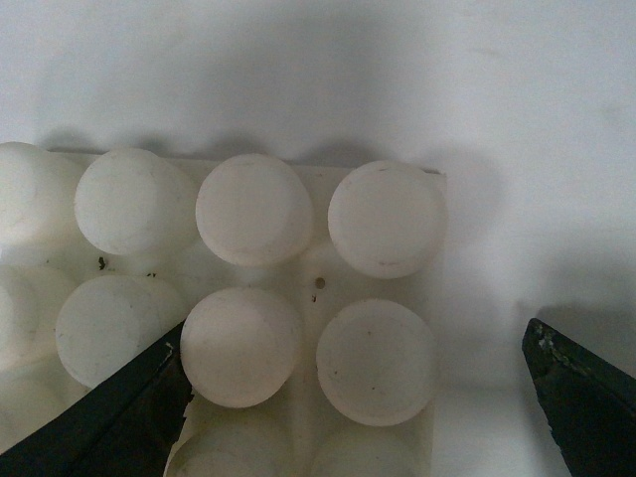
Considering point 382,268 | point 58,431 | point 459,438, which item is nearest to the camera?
point 58,431

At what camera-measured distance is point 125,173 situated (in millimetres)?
93

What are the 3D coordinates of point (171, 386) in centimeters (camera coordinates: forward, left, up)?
(8.3, 3.1, -3.0)

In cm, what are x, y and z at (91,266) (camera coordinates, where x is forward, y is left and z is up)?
(11.0, 6.3, -0.7)

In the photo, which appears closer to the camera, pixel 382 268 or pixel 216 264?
pixel 382 268

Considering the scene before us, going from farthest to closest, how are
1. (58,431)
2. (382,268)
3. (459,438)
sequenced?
1. (459,438)
2. (382,268)
3. (58,431)

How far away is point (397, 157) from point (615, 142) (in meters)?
0.059

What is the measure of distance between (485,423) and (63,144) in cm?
15.6

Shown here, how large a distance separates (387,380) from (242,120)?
8.7 centimetres

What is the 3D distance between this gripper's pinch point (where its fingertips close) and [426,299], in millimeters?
22

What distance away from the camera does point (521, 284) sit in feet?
0.352

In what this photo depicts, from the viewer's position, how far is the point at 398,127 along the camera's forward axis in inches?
4.57

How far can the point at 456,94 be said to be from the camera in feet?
0.374

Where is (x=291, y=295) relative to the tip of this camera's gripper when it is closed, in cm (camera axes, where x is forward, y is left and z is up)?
(0.4, 1.5, 0.9)

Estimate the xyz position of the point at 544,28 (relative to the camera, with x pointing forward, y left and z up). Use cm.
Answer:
(11.2, -6.4, 6.1)

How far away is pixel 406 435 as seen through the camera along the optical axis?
9.8 centimetres

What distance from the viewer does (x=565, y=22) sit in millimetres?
111

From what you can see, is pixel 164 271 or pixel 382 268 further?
pixel 164 271

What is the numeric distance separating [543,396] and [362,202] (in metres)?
0.062

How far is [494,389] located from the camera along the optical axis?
0.348 ft

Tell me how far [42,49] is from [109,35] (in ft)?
0.084

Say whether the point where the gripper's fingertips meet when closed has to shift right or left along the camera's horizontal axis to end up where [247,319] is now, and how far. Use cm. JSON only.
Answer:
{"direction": "left", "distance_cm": 2.3}

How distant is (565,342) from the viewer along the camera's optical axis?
0.288 feet

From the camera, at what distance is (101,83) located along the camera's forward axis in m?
0.132

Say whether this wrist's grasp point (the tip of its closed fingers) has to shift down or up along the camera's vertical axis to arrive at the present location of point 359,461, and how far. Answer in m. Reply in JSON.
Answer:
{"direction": "down", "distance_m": 0.026}

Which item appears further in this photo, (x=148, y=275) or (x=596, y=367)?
(x=148, y=275)

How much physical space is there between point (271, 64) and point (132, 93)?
4.8cm
